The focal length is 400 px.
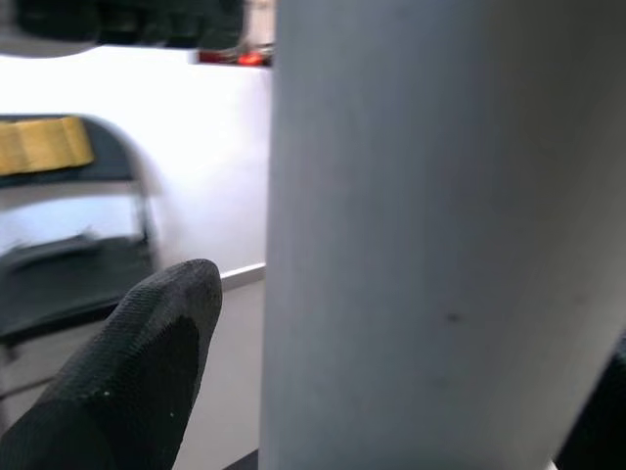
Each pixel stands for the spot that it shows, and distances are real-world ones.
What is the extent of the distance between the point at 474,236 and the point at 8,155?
3.558 ft

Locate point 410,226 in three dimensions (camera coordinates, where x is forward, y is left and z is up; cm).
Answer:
(4.8, -1.2, 0.1)

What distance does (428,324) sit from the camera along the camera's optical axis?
0.174ft

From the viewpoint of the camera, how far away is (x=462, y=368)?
55 millimetres

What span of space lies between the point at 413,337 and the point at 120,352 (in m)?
0.044

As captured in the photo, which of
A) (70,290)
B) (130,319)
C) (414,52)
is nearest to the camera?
(414,52)

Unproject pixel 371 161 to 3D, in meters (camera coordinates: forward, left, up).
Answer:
(0.047, -0.007, 0.008)

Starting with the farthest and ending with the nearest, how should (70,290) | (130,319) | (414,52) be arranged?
(70,290) → (130,319) → (414,52)

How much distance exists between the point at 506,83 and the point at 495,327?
0.099 feet

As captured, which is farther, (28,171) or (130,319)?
(28,171)

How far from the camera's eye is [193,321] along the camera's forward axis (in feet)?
0.248

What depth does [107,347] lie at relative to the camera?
0.201 ft

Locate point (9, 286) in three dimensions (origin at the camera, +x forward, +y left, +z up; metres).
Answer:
(0.831, 0.644, -0.113)

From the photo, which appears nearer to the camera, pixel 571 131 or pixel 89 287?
pixel 571 131

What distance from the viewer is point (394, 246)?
0.049 m

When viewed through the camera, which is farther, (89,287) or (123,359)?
(89,287)

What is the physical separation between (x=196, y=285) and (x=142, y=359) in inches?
0.94

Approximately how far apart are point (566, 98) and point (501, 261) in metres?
0.020

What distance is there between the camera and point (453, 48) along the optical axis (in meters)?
0.043

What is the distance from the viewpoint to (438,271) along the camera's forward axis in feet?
0.164

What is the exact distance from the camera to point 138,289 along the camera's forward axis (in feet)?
0.261

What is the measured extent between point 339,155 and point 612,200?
0.034 meters

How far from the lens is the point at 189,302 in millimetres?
76
